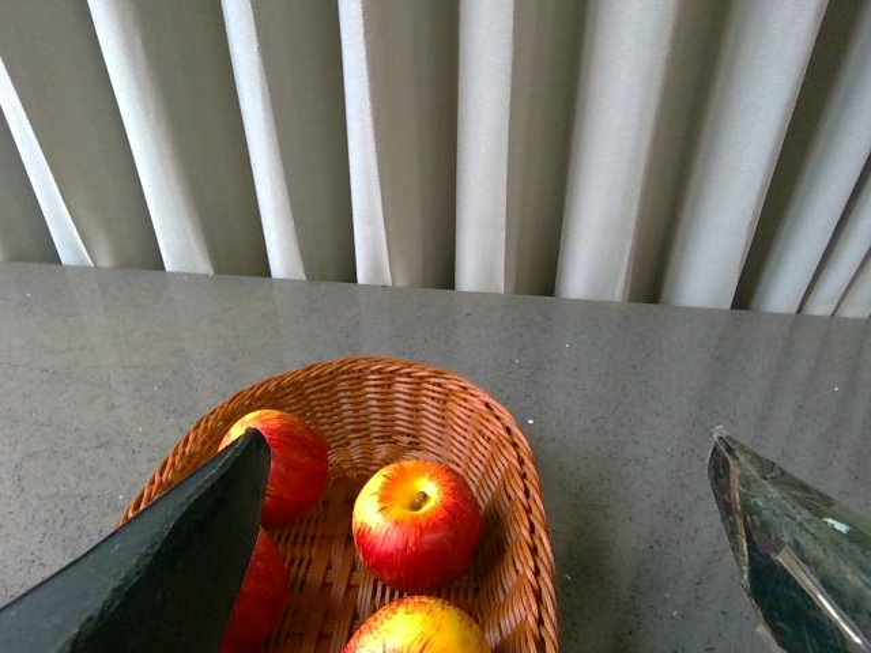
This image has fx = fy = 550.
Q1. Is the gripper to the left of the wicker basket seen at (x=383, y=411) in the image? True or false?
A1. False

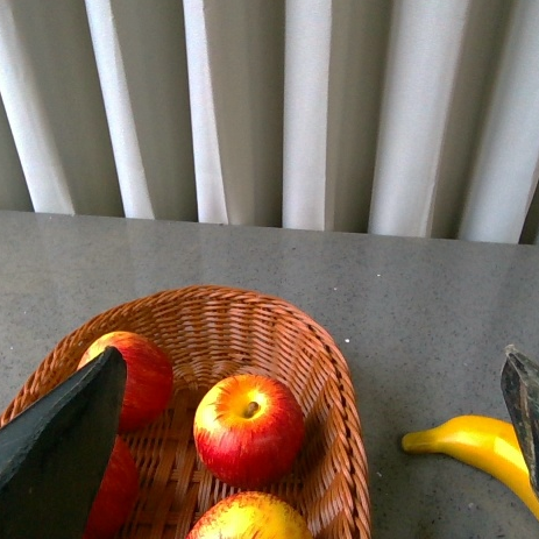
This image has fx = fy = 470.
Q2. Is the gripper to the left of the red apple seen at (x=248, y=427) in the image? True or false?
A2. False

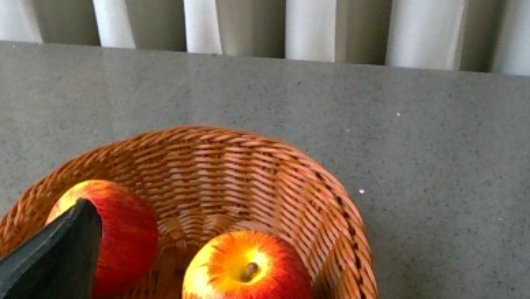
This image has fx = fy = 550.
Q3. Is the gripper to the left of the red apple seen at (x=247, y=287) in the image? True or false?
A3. False

